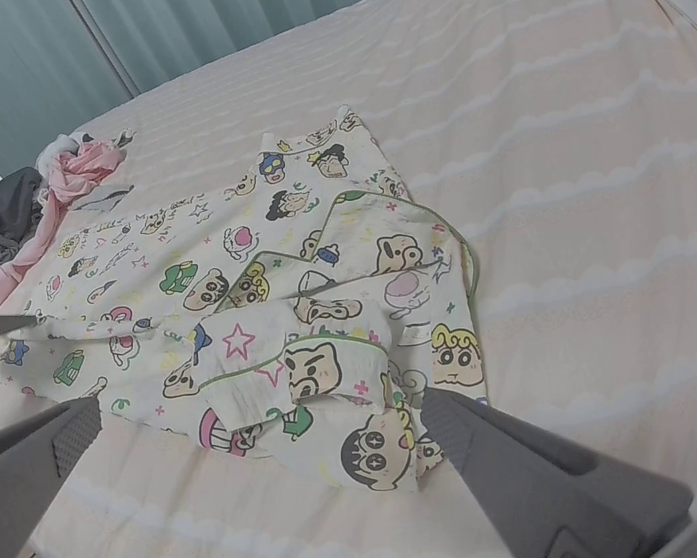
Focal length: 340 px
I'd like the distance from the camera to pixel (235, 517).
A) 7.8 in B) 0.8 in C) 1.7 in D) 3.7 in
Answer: A
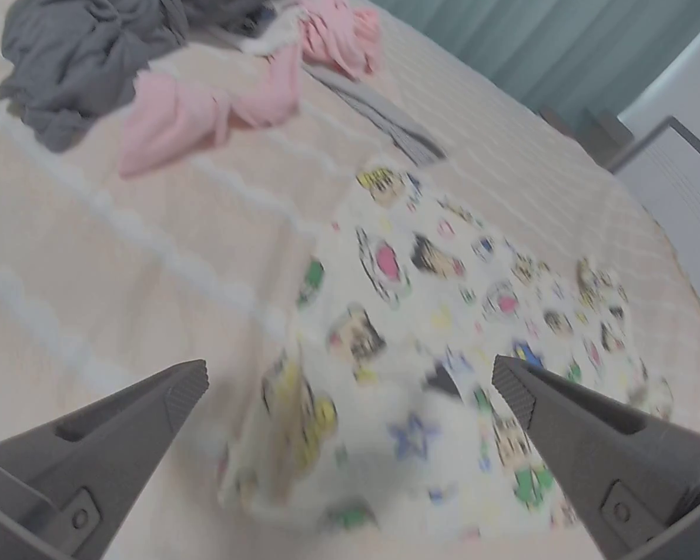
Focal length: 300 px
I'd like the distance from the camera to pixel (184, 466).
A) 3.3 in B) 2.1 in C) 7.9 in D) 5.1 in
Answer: D
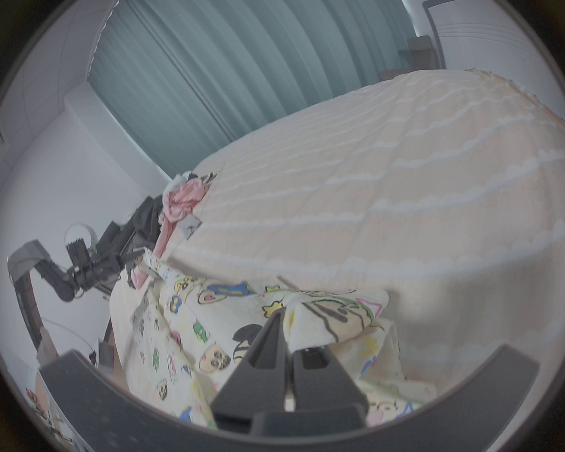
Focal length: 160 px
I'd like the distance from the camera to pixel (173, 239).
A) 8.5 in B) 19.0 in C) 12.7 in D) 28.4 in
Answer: B
